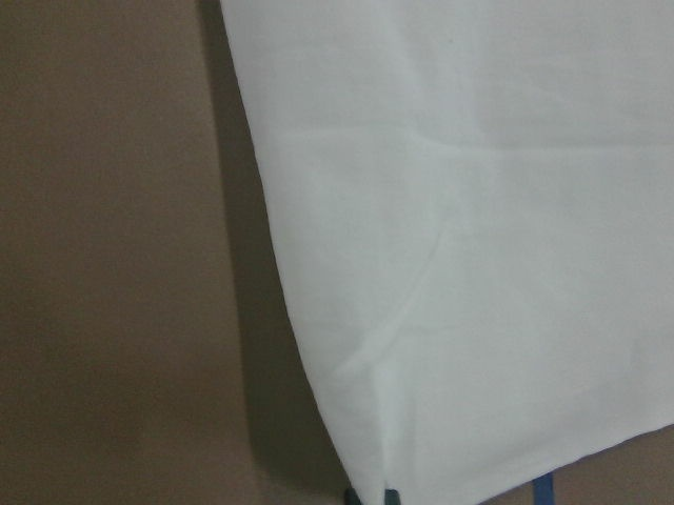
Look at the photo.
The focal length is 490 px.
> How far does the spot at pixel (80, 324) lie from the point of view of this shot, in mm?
Seen from the camera, the spot at pixel (80, 324) lies at a depth of 146 mm.
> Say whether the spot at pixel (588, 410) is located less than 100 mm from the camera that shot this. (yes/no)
No.
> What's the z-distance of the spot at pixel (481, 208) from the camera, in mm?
The camera is separated from the spot at pixel (481, 208) by 193 mm.
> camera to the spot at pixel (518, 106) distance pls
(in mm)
The range from the camera to the spot at pixel (518, 106) is 198 mm.
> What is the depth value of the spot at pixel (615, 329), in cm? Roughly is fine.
The camera is separated from the spot at pixel (615, 329) by 21 cm.
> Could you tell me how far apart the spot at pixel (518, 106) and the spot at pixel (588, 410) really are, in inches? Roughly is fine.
The estimated distance from the spot at pixel (588, 410) to the spot at pixel (518, 106) is 5 in.
